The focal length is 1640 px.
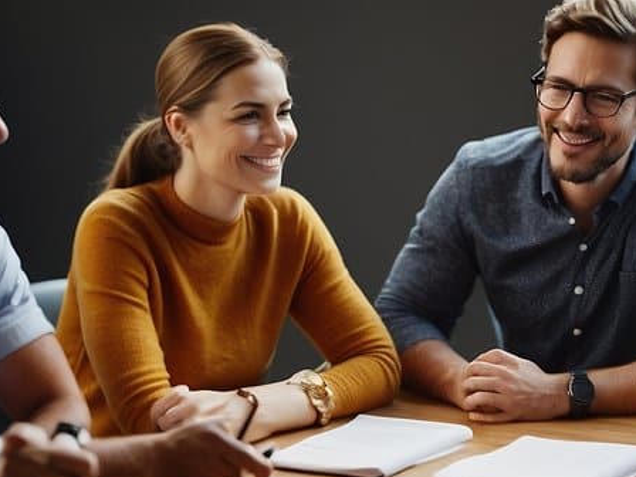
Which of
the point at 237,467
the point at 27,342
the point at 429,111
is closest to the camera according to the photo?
the point at 237,467

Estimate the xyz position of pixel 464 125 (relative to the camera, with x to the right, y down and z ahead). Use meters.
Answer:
(0.38, -0.29, 4.25)

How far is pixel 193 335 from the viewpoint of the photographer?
8.95 feet

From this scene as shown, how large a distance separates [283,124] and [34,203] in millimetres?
2345

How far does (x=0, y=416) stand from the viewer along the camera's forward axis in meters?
2.58

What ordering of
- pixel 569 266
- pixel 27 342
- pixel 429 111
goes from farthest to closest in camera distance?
pixel 429 111 > pixel 569 266 > pixel 27 342

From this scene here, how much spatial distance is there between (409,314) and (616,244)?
1.27 feet

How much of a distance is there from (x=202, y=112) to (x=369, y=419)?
0.62 m

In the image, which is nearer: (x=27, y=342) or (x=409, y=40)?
(x=27, y=342)

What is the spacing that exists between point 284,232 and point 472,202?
0.40 metres

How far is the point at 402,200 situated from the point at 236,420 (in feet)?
6.85

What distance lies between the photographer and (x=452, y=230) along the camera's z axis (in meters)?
3.05

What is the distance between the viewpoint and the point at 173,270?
2.71 metres

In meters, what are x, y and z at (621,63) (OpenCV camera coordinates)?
(0.53, -0.30, 2.89)

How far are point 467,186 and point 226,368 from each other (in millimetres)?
617

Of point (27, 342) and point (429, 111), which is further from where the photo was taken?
point (429, 111)

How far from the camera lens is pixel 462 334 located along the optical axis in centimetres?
426

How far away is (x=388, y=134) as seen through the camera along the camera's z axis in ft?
14.4

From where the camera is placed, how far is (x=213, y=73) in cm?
279

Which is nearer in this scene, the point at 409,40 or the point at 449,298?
the point at 449,298

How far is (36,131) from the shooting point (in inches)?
196

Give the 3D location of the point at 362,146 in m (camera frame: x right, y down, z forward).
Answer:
(0.12, -0.24, 4.42)

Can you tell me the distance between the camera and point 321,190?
450cm
